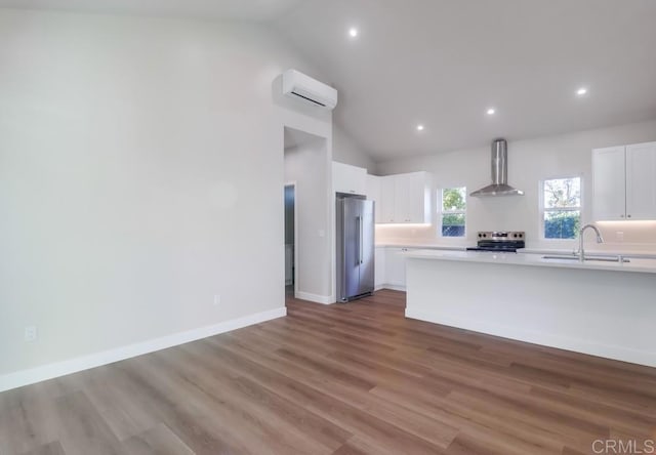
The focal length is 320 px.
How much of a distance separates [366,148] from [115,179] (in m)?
5.07

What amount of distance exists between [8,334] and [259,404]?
221 centimetres

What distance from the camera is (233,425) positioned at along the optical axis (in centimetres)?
216

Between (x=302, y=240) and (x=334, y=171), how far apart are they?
1315 mm

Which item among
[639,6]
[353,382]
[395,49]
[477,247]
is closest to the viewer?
[353,382]

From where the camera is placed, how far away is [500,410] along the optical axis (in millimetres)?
2297

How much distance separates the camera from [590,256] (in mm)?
4395

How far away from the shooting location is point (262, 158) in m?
4.52

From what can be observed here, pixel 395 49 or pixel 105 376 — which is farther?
pixel 395 49

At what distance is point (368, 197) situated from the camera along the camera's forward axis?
22.3 ft

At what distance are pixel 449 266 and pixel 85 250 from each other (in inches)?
161

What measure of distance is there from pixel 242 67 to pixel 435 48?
101 inches

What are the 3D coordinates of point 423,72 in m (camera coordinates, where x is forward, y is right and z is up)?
(4.74, 1.40, 2.27)

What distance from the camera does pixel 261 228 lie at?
4.53 m

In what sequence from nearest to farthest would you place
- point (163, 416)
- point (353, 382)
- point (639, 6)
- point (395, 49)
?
point (163, 416)
point (353, 382)
point (639, 6)
point (395, 49)

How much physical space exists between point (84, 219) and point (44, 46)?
155 cm

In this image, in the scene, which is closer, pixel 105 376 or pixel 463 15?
pixel 105 376

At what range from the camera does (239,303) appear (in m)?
4.26

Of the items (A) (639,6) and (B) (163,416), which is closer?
(B) (163,416)

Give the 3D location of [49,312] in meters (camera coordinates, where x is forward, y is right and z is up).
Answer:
(2.89, -2.48, -0.75)

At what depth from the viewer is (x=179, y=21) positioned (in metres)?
3.68

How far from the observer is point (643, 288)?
309cm

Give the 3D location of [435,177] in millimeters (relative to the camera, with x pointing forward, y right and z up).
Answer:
(6793, 2240, 1040)
